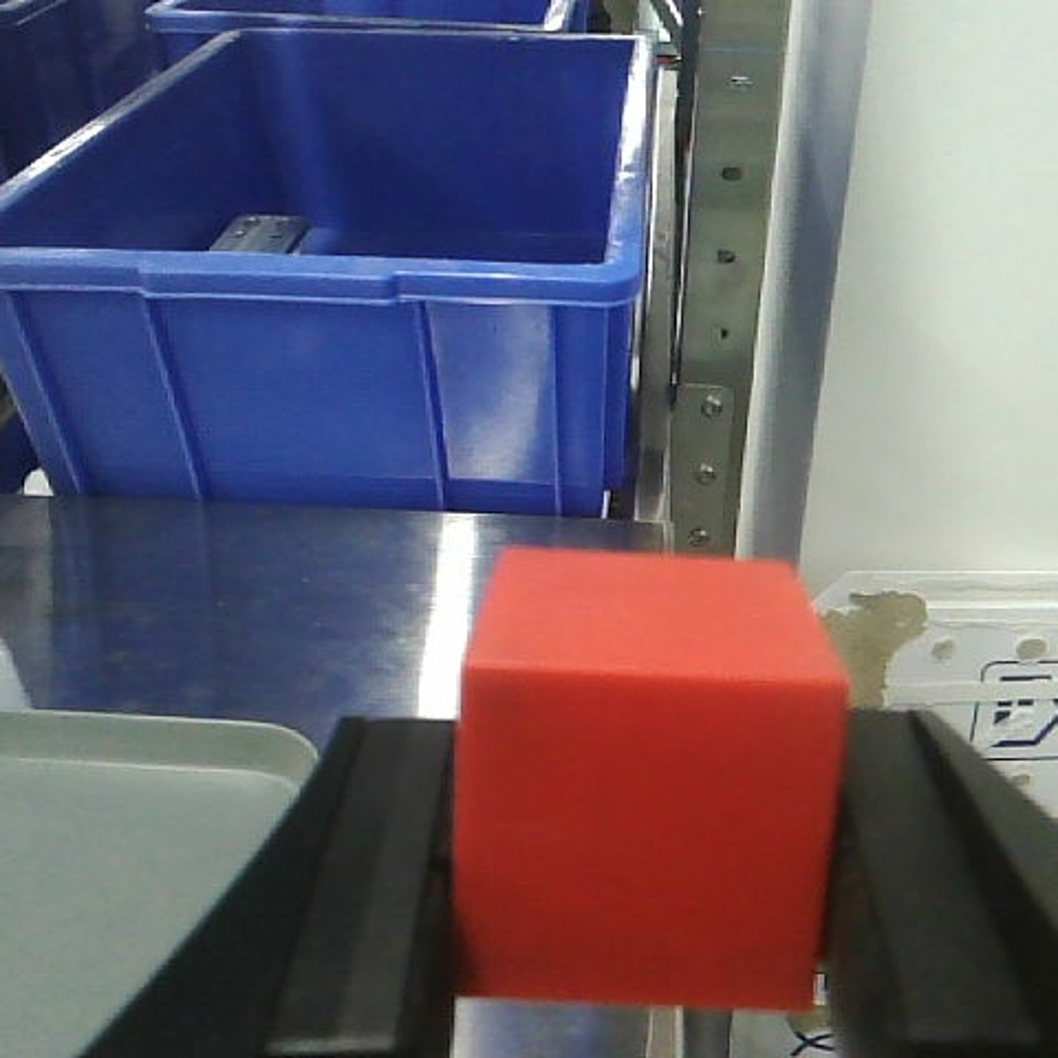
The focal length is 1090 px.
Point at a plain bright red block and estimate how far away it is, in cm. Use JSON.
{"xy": [651, 721], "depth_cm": 8.9}
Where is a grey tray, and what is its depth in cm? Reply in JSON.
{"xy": [89, 832], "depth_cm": 37.7}
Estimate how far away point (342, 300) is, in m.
0.505
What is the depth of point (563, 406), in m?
0.550
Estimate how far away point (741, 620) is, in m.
0.099
